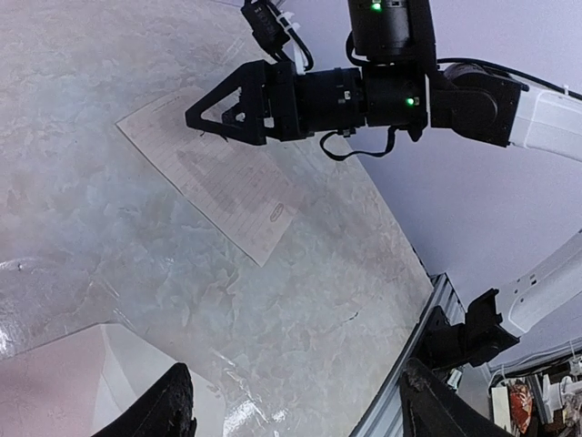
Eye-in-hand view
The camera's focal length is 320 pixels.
**Question:** Report the depth value at the envelope at [82, 373]. A rough figure will do.
**Answer:** about 0.17 meters

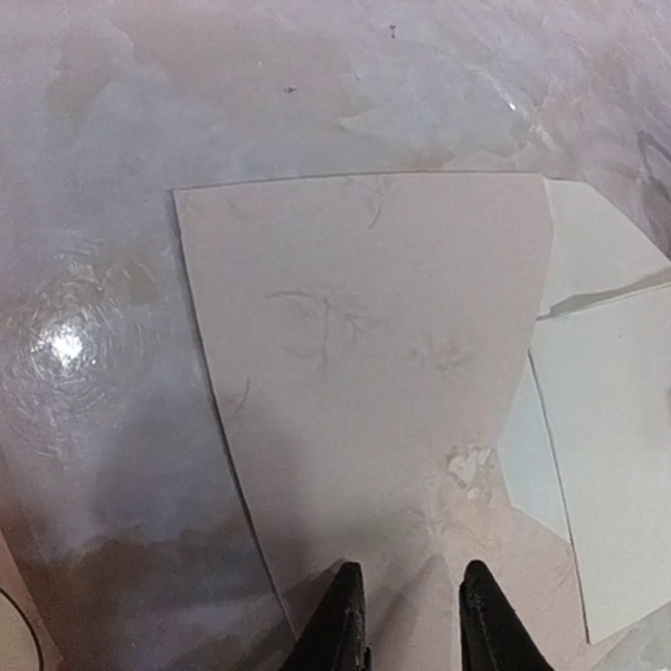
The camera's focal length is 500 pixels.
**Question:** Report the depth value at the letter at [643, 462]. A rough figure will do.
**Answer:** about 0.14 meters

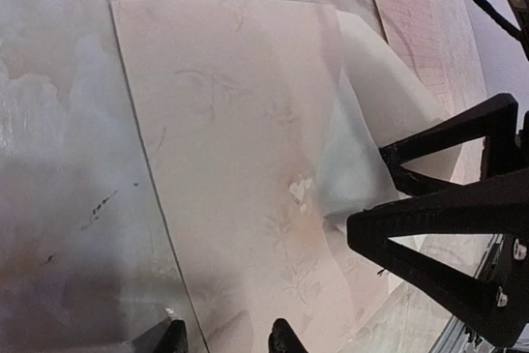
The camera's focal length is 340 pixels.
**Question:** Report the depth value at the pale pink envelope at [223, 125]. A rough figure will do.
**Answer:** about 0.11 meters

